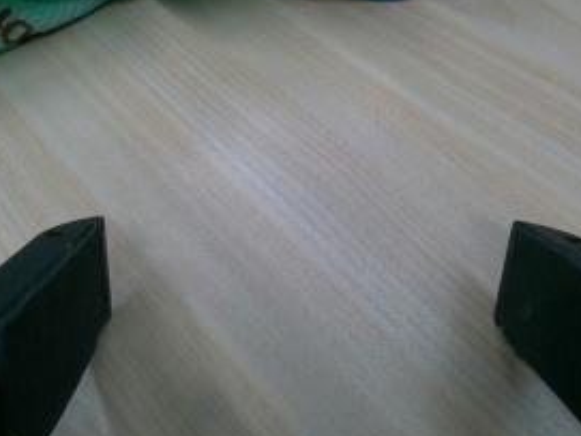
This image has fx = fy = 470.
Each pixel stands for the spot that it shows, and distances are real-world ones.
Calculate the distance from pixel (356, 364) to pixel (86, 411).
=> They're about 5.6 centimetres apart.
From the camera, how far is pixel (560, 333)?
=> 7.5 centimetres, roughly.
how far away is pixel (86, 411) from the camera in this shot
=> I'd say 9.1 centimetres.
Out of pixel (367, 338) and pixel (549, 275), which is closer in?
=> pixel (549, 275)
What's the distance from my viewpoint to pixel (393, 267)?
=> Somewhere near 10.9 centimetres.
Could you estimate how far pixel (502, 39) is from the camera?
=> 14.5 centimetres, roughly.
Need depth of pixel (356, 364) from the camera.
=> Estimated at 9.9 centimetres.
